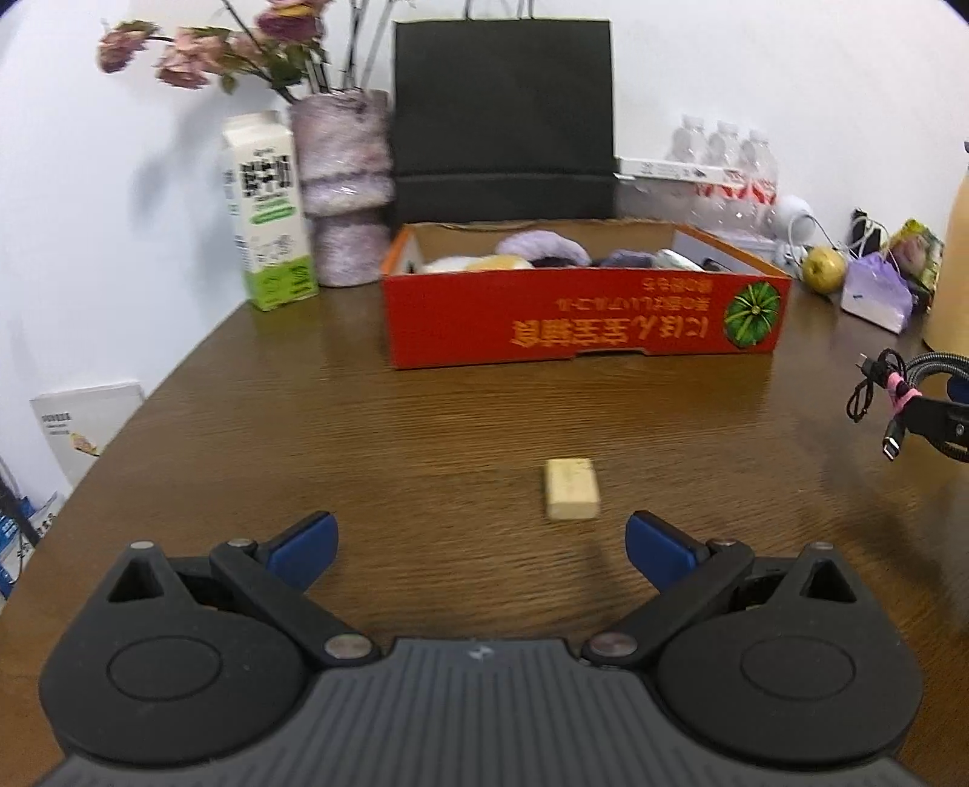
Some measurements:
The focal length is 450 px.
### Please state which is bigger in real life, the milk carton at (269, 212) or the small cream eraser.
the milk carton

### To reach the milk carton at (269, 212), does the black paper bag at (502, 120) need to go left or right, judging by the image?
left

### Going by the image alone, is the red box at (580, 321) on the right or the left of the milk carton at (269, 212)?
right

